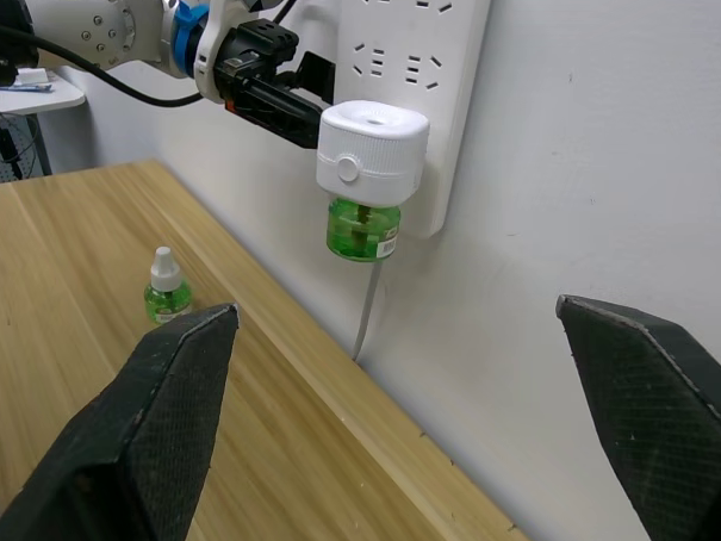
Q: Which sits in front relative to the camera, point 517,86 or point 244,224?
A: point 517,86
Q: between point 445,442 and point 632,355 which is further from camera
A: point 445,442
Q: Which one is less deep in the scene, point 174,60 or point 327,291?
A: point 174,60
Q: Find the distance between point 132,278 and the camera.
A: 19.6 in
